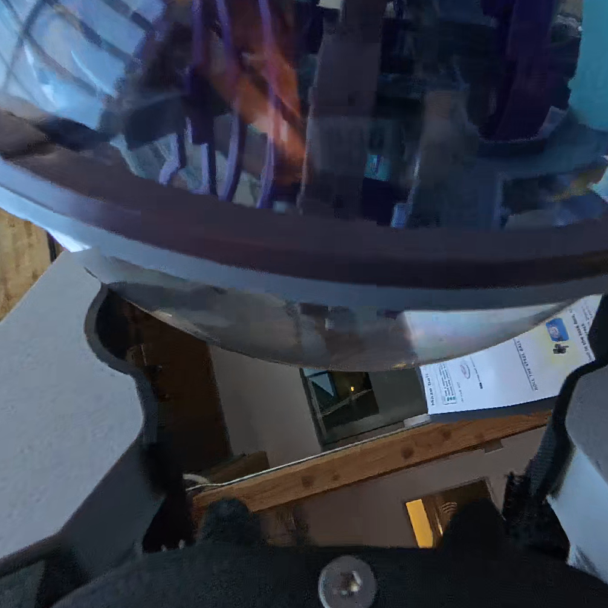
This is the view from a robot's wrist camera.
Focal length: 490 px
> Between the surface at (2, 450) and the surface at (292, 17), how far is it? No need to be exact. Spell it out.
Seven centimetres
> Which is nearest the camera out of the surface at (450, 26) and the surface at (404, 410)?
The surface at (450, 26)
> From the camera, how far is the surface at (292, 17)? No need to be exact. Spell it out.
Six centimetres
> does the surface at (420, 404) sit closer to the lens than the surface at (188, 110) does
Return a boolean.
False
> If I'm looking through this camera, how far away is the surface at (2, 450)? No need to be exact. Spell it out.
Eight centimetres
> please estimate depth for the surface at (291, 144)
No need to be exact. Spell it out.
Six centimetres
